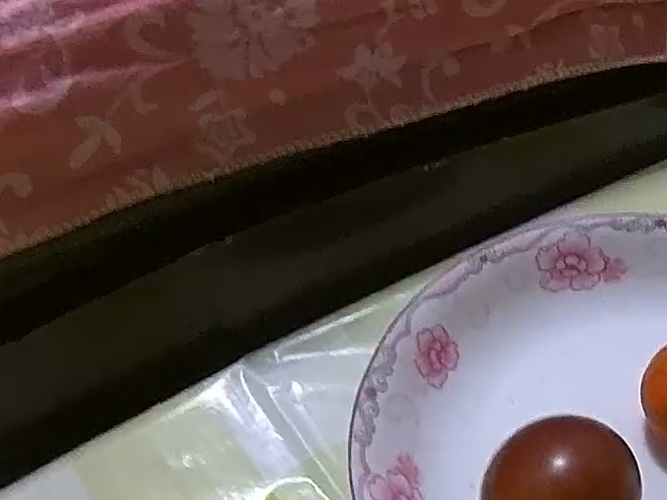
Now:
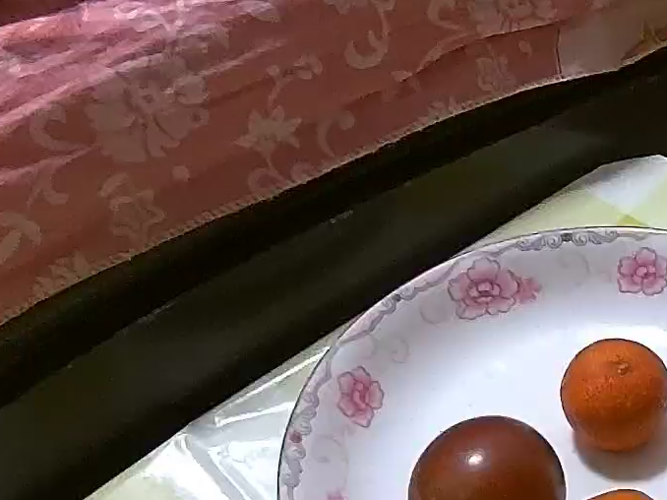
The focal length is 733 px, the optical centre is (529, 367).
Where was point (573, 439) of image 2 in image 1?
[647, 432]
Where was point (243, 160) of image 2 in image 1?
[343, 93]
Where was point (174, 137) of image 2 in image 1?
[275, 59]
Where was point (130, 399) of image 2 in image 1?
[191, 322]
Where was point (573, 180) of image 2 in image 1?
[659, 160]
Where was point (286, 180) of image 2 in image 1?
[384, 120]
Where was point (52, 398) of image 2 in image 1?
[110, 313]
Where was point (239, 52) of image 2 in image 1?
out of view
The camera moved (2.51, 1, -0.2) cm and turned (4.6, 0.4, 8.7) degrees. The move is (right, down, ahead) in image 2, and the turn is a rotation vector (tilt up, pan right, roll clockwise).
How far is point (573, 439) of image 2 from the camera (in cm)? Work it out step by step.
Match in image 1: (647, 432)
Lens distortion: small
Without the rotation = (647, 432) rotated by (-4.6, -0.4, -8.7) degrees = (656, 473)
Shift in x = 656 - 573 = 83 px
Pixels from centre = 656 - 529 = 127 px
Depth = (focal length · move right - pixels from centre · move ahead) / shift = (733 · 2.51 - 127 · (-0.2)) / 83 = (1839.83 - (-25.4)) / 83 = 1865.23 / 83 = 22.5 cm
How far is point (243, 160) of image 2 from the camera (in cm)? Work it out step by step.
Match in image 1: (343, 93)
Lens distortion: too large to triangulate
Estimated depth ≈ 24.9 cm
